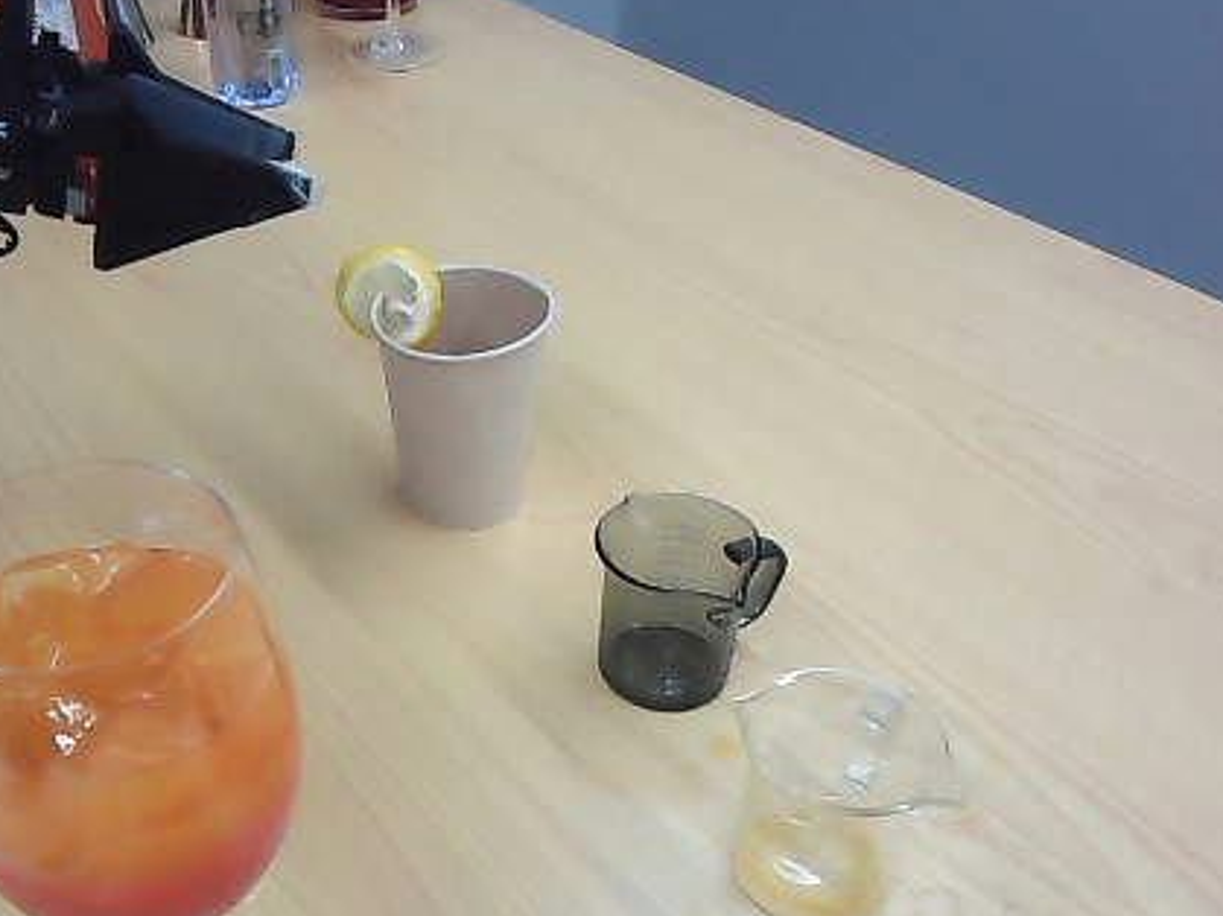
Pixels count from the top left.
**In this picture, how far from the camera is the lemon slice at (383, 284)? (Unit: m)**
0.548 m

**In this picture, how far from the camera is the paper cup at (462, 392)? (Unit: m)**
0.521 m

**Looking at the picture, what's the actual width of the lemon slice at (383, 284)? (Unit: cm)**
4.3 cm

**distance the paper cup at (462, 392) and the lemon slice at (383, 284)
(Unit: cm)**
6.4 cm

